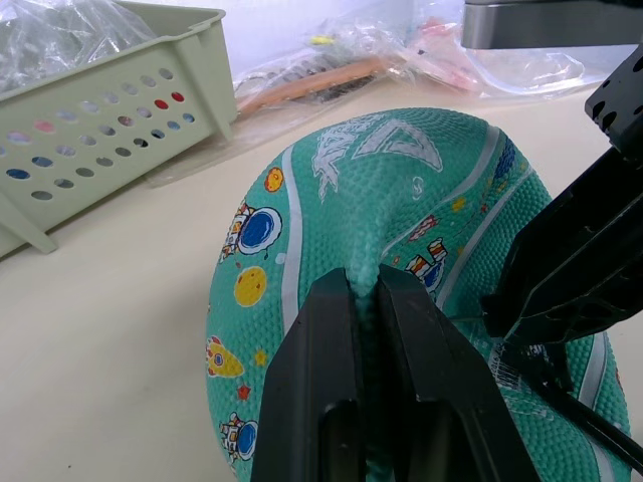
depth reading for the ball @ [403, 190] (m): 0.106
sensor-to-point [142, 135] distance (m): 0.322
d(point [246, 219], the ball @ [403, 190]) (m): 0.059
estimated 3D distance, point [142, 135] to point [306, 147] (m): 0.245
